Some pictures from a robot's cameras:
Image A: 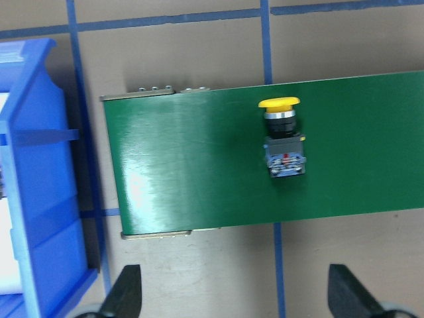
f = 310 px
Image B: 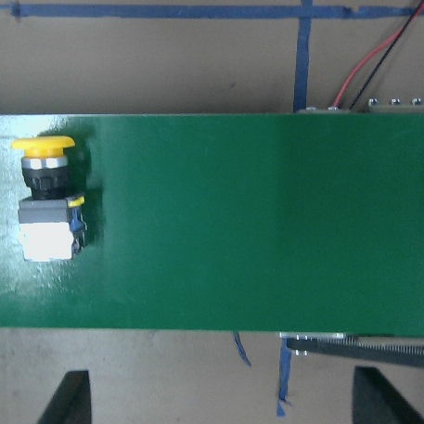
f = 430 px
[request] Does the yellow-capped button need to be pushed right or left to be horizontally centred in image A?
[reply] left
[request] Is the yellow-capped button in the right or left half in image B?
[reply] left
